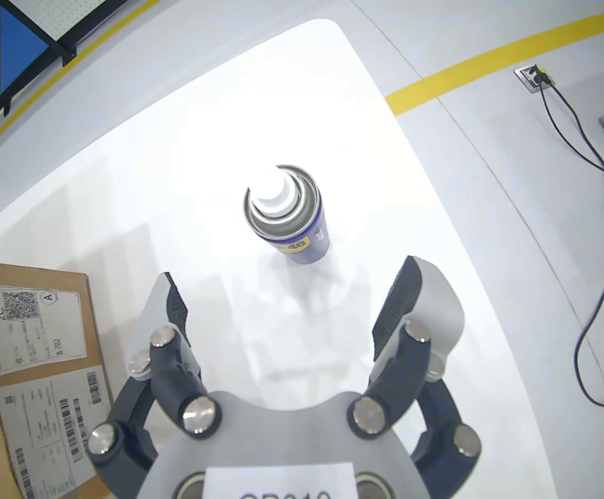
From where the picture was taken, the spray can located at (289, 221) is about 12.0 centimeters away.
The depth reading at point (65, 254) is 28.2 centimeters.
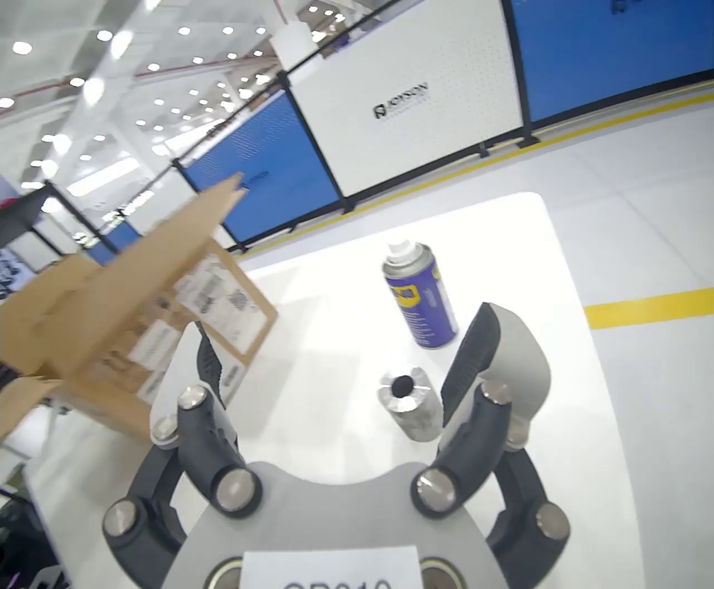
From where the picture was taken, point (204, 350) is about 9.9 centimeters away.
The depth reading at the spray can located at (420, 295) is 22.2 centimeters.
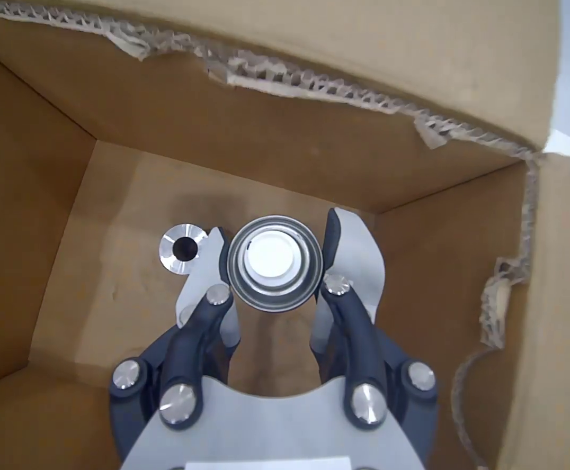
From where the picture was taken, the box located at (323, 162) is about 17.1 centimeters away.
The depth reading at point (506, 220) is 11.4 centimeters.
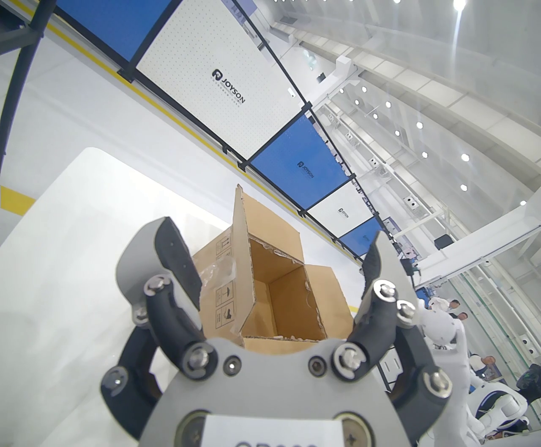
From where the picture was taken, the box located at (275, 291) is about 66.5 centimeters away.
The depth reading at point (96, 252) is 35.4 centimeters.
